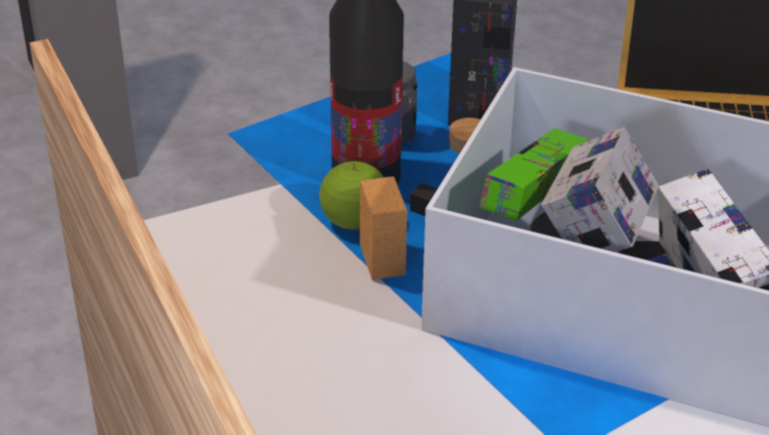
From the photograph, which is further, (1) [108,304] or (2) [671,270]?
(1) [108,304]

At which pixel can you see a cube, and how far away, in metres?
(421, 198), 1.658 metres

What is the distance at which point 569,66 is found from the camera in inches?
139.97

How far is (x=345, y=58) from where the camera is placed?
1588mm

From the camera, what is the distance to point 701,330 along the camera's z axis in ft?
4.463

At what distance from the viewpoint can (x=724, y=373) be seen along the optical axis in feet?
4.534

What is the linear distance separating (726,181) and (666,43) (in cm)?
30.3

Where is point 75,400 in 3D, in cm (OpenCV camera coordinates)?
(-58.8, 34.8, 258.8)

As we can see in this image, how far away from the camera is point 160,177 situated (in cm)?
315.4

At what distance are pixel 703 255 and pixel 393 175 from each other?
42.6cm

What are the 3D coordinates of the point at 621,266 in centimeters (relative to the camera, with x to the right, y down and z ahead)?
(23.6, 4.9, 135.2)

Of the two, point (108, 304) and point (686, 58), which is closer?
point (108, 304)

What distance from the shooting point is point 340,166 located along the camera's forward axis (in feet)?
5.337

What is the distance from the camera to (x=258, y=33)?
367.2 cm

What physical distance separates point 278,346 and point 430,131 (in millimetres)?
452

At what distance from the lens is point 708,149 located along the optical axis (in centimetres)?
158.3

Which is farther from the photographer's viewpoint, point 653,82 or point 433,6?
point 433,6

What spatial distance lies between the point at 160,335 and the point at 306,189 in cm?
55.0
